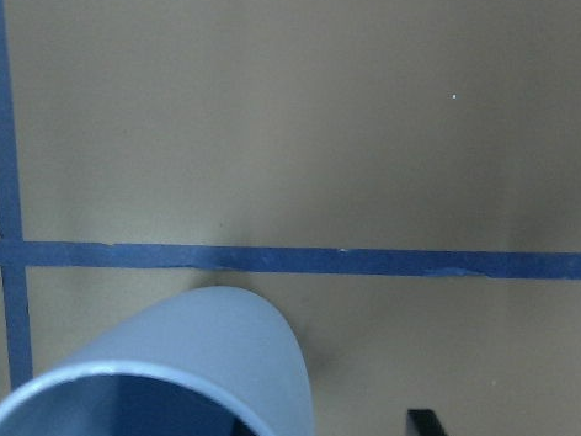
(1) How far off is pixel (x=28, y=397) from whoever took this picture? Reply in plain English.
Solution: Close to 5.3 inches.
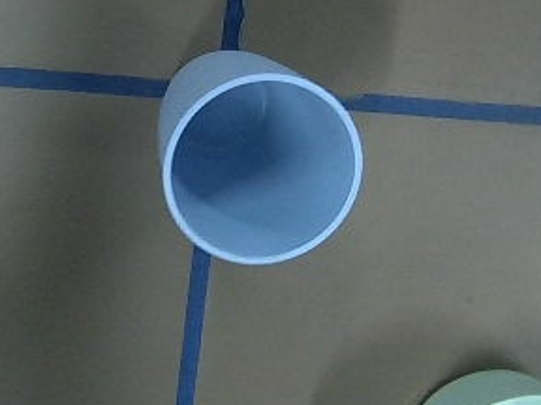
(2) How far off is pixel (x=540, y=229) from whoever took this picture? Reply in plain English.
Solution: Close to 20.2 inches.
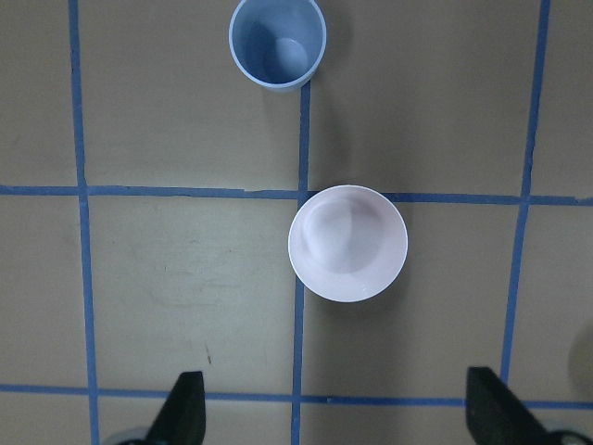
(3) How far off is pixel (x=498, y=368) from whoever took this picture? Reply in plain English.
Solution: Close to 19.8 inches.
